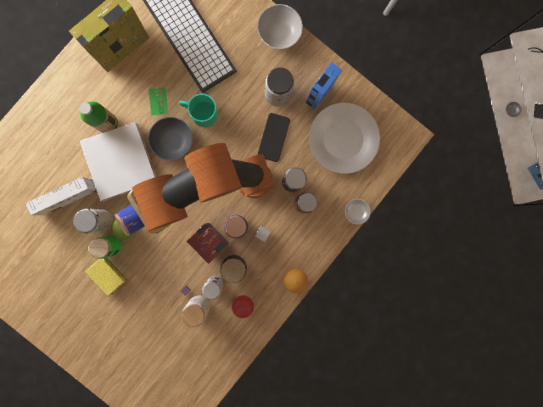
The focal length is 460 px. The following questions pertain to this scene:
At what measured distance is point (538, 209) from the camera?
2396 mm

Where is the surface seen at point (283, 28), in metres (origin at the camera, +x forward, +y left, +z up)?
(1.474, -0.039, 0.561)

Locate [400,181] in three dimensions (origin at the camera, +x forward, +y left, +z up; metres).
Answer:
(2.369, -0.662, 0.111)

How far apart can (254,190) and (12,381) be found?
5.946 feet

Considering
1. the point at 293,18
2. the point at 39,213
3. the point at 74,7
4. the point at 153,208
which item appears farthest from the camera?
the point at 74,7

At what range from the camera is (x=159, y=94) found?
1.452 metres

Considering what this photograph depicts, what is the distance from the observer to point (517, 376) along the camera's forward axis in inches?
92.88

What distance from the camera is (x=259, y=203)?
1.455 m

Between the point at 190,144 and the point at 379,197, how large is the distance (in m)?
0.620

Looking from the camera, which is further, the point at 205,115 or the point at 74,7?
the point at 74,7

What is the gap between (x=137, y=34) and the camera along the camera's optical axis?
1388mm

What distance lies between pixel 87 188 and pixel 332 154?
749mm

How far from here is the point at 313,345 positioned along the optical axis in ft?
7.609

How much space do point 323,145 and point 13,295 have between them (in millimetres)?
1068

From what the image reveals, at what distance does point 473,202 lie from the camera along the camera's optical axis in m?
2.383

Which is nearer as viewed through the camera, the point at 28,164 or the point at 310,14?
the point at 28,164

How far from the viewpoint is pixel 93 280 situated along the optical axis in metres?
1.384
